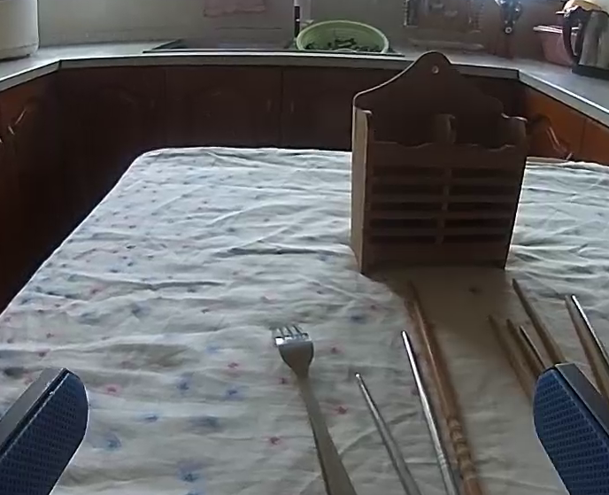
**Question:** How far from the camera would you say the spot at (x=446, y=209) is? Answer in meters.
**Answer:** 0.460 m

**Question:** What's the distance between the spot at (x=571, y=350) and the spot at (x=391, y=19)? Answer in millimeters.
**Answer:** 1838 mm

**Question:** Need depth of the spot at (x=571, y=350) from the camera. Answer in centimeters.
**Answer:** 37.1 cm

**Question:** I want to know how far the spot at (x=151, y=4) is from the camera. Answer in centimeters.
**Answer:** 196.8 cm

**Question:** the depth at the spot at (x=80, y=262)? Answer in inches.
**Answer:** 18.5 in

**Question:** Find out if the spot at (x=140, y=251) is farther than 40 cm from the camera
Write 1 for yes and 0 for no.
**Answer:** 1

